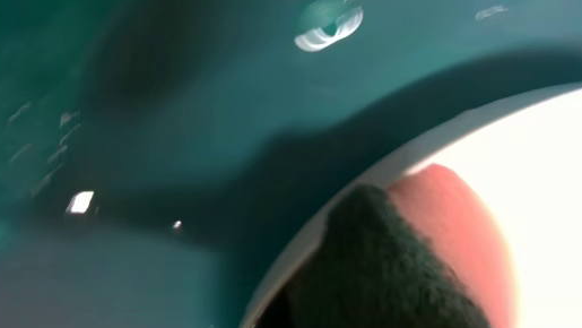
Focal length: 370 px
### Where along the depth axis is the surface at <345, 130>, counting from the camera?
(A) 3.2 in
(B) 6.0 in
A

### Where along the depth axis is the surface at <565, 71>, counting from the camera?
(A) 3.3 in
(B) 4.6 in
A

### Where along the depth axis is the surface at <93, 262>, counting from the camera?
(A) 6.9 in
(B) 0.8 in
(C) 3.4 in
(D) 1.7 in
C

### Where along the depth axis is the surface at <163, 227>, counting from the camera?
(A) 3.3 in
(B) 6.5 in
A

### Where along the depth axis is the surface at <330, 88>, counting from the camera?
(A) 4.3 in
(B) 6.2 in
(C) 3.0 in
C

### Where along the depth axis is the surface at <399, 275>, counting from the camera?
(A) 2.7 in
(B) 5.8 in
A

